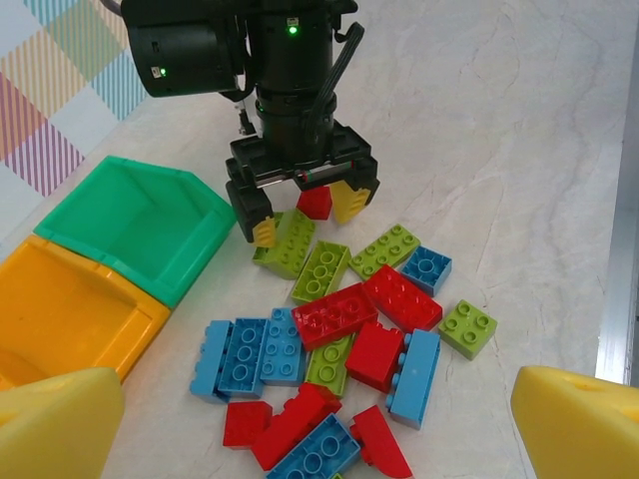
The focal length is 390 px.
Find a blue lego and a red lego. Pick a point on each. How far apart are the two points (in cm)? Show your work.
Blue lego: at (406, 401), depth ~ 26.8 cm
Red lego: at (397, 298), depth ~ 32.6 cm
Gap in the image plane ~ 6.2 cm
Depth gap = 32.6 - 26.8 = 5.8 cm
Total distance = sqrt(gap in the image plane**2 + depth gap**2) = sqrt(6.2**2 + 5.8**2) = 8.5 cm
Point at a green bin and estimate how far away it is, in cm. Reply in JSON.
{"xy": [145, 220], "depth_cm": 49.5}
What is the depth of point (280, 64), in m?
0.253
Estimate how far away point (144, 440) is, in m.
0.332
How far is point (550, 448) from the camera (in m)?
0.080
